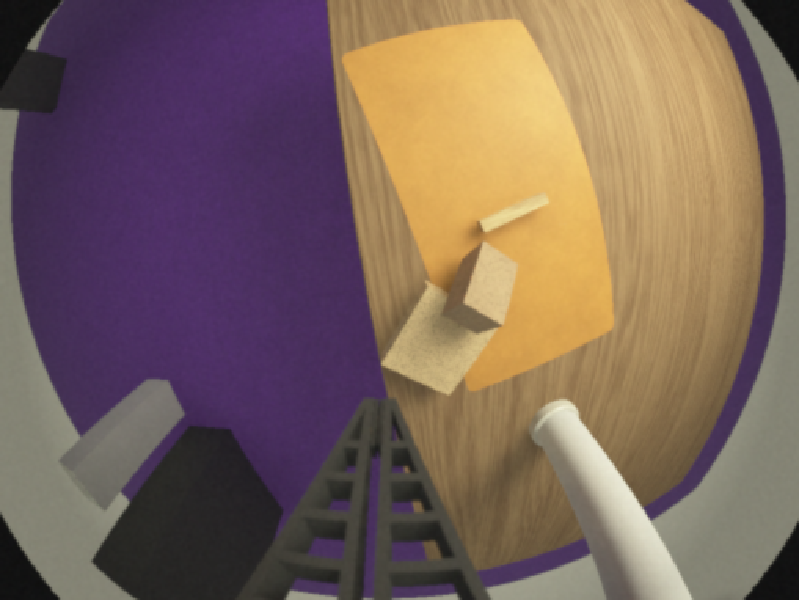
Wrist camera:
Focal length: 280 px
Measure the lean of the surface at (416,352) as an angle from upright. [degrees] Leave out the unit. 90
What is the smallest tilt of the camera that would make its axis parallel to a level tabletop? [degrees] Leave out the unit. 73
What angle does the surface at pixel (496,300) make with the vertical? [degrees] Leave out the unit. 53
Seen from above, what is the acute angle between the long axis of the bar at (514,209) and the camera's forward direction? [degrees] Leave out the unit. 63
